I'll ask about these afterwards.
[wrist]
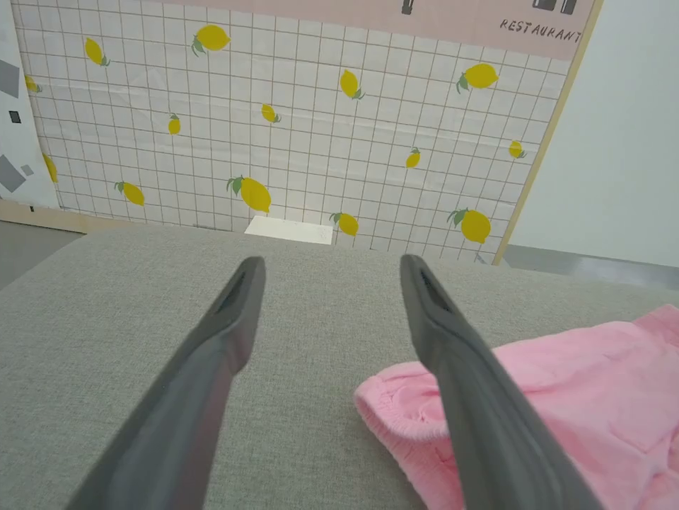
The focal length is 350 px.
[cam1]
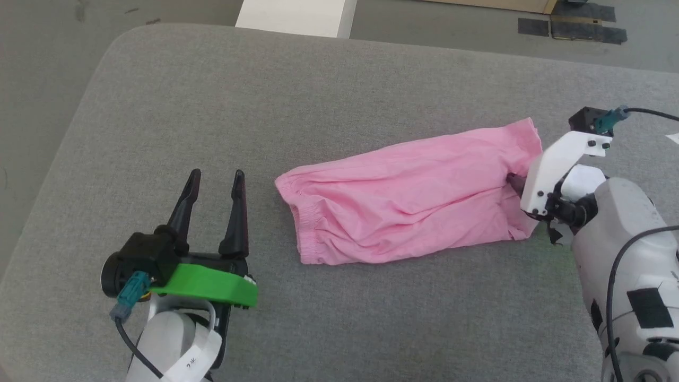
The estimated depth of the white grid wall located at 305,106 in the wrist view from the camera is 79 centimeters.
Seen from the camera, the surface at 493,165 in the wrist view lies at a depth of 85 centimeters.
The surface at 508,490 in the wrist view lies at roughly 6 centimeters from the camera.
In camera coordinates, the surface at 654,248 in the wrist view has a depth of 114 centimeters.
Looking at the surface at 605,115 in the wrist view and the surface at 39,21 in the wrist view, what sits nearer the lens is the surface at 39,21 in the wrist view.
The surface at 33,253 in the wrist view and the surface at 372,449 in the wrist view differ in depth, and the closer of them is the surface at 372,449 in the wrist view.
